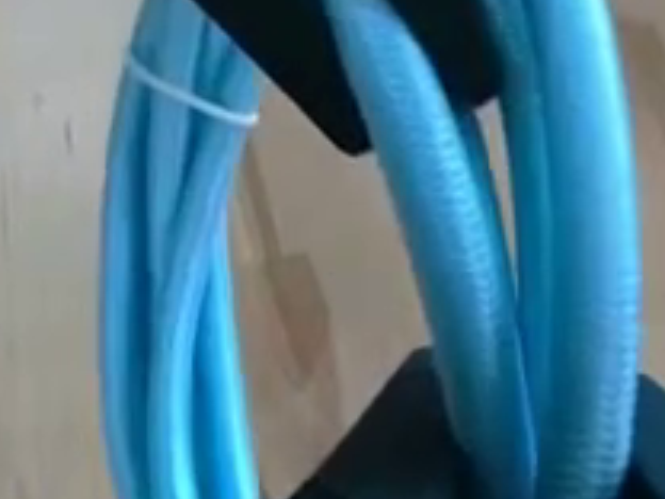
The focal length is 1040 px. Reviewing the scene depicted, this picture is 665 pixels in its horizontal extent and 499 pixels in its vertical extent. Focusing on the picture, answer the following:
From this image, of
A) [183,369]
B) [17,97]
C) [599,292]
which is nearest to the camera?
[599,292]

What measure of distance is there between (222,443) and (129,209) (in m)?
0.029

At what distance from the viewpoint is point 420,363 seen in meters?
0.104

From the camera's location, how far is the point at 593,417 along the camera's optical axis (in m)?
0.078

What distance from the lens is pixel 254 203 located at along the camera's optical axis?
26.2 centimetres

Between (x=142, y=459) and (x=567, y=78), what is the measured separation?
0.067 meters

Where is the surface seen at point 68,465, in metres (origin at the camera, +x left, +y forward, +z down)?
(0.056, 0.233, 0.046)

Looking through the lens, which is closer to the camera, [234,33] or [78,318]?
[234,33]

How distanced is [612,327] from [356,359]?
0.545 ft

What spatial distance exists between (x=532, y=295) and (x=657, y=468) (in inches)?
0.64

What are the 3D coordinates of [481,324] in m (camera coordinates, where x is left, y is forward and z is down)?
(-0.012, 0.080, 0.006)

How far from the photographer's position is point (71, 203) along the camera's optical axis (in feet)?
0.863

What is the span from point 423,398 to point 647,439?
20 mm

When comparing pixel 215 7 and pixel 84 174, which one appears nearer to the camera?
pixel 215 7

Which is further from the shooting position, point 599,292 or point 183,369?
point 183,369

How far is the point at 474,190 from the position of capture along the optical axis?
0.265 feet

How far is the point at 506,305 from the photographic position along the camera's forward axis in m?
0.081

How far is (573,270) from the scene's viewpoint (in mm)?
79

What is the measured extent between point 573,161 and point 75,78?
22.2cm

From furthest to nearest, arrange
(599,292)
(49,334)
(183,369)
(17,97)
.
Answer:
(17,97), (49,334), (183,369), (599,292)

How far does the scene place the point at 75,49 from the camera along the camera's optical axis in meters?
0.285

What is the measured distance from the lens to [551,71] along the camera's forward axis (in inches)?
3.15

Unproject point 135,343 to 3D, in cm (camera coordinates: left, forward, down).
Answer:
(2.1, 11.8, 1.0)
